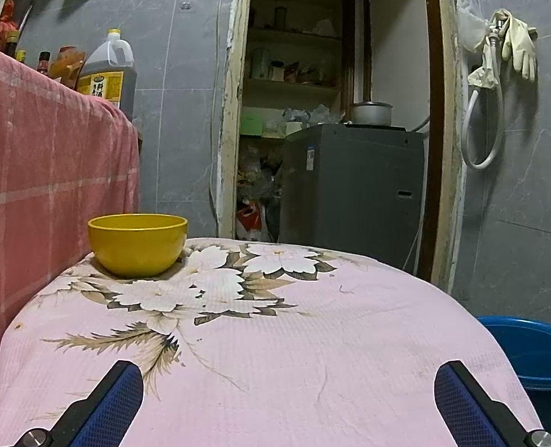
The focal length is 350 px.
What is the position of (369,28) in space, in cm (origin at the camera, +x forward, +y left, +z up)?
(192.4, -58.7, 127.7)

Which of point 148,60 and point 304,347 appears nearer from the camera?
point 304,347

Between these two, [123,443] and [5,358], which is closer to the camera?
[123,443]

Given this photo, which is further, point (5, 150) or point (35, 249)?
point (35, 249)

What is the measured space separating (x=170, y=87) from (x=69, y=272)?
0.616 metres

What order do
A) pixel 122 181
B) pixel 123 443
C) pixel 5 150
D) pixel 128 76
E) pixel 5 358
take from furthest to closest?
pixel 128 76 > pixel 122 181 > pixel 5 150 > pixel 5 358 > pixel 123 443

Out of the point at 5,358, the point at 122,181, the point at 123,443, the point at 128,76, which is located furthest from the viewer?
the point at 128,76

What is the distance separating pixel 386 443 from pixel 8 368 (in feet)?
0.808

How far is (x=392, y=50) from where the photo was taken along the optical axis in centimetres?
166.6

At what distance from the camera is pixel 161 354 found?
21.7cm

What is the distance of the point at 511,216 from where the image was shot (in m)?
0.874

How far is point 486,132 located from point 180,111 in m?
0.935

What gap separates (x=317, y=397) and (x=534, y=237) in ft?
3.042

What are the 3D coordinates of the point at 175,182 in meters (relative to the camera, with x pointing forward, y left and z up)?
(0.852, 0.254, 0.108)

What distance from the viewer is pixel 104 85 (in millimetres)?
645

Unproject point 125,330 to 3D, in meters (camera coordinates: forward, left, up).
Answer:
(0.239, 0.116, -0.079)

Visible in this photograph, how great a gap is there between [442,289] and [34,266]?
1.119 metres

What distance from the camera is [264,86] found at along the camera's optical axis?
210.9 centimetres

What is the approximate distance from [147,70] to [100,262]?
2.002ft

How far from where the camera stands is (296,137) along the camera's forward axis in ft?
5.008

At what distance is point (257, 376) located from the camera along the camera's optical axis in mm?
199

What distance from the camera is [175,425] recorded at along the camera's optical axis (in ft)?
0.493

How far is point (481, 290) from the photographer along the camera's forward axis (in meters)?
0.984
